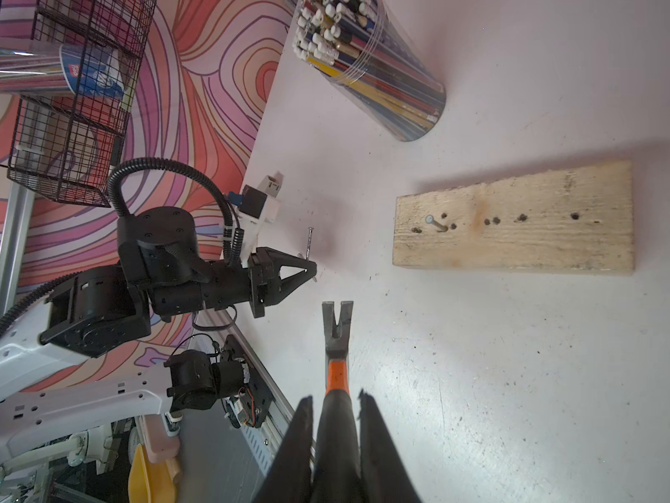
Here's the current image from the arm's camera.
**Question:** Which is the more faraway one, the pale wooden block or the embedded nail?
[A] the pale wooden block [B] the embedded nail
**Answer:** [B]

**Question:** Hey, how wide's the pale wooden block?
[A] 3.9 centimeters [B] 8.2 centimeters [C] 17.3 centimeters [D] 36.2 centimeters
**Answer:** [B]

